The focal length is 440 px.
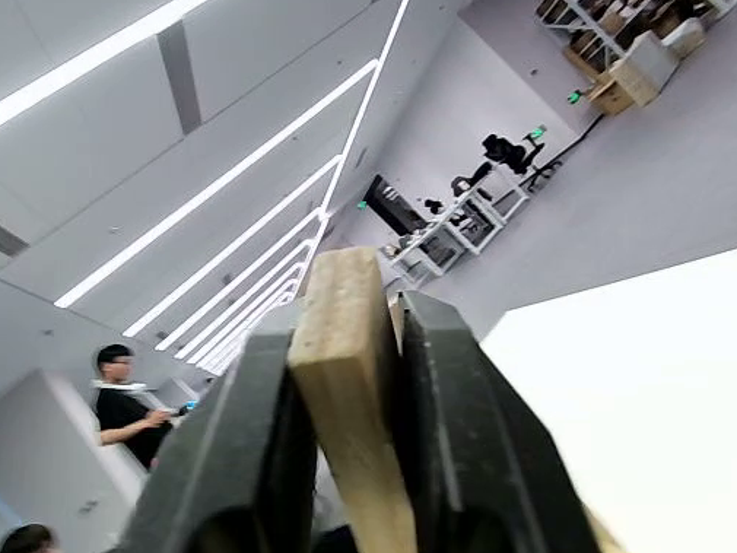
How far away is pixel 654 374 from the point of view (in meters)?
0.402

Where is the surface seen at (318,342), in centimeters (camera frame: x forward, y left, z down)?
(7.4, 0.8, 1.1)

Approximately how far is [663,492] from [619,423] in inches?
3.37

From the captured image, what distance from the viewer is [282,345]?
7.5 cm

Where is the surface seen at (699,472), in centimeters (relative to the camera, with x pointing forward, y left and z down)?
(29.6, -21.6, 12.8)

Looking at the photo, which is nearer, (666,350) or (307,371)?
(307,371)

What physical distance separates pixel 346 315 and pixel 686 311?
47.2 cm

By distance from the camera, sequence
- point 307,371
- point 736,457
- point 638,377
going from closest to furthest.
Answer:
point 307,371, point 736,457, point 638,377

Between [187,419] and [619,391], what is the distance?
1.466ft

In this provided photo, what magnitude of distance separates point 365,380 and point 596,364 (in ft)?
1.579

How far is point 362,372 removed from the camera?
71 millimetres

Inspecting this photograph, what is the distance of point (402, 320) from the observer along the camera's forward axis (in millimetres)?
89

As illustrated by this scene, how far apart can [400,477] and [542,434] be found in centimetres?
2.5

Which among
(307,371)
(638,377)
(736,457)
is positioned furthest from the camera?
(638,377)

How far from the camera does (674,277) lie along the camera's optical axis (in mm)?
495

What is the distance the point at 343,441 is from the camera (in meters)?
0.076

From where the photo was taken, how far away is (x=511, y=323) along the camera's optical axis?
759mm

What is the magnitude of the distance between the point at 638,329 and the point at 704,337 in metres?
0.084

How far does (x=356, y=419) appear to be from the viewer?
7.3cm

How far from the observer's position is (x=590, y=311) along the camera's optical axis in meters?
0.579

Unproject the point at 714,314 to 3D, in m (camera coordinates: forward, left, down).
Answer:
(0.403, -0.305, 0.034)
